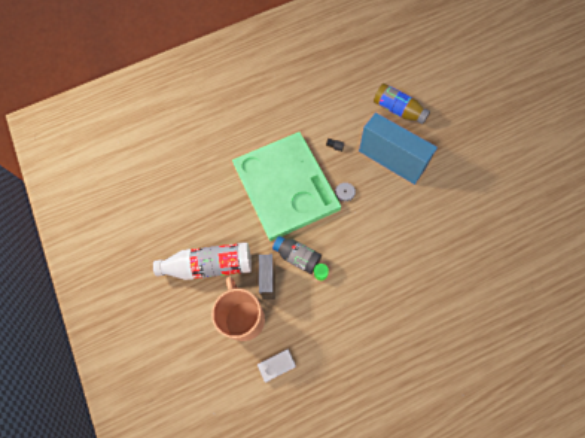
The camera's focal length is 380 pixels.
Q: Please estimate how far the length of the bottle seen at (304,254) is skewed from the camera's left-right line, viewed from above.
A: Around 30 deg.
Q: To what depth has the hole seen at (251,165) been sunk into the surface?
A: Around 0.006 meters.
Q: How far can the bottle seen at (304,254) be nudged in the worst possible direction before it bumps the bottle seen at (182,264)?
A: Around 0.045 meters.
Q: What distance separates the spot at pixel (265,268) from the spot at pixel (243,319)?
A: Around 0.110 meters.
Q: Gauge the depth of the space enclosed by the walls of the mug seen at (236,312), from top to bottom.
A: Around 0.088 meters.
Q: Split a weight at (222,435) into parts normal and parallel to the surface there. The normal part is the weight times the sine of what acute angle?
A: Around 90 deg.
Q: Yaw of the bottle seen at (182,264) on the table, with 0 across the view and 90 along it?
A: Around 6 deg.
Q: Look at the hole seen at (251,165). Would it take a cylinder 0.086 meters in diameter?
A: No.
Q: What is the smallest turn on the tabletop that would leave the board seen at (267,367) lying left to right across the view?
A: Around 26 deg.
